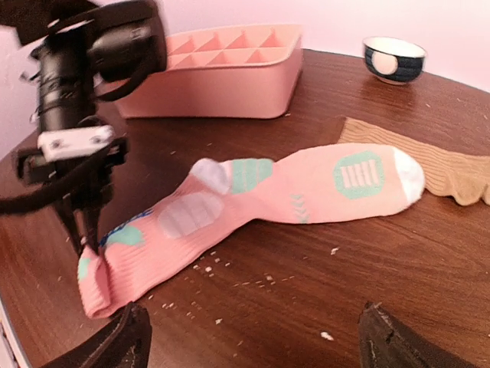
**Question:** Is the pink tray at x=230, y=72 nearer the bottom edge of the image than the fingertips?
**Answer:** no

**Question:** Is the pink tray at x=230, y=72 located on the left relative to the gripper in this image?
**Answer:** yes

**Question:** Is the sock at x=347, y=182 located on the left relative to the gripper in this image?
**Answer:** no

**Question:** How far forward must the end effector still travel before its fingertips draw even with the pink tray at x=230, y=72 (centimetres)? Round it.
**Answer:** 26

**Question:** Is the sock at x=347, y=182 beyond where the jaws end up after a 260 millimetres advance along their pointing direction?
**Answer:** no

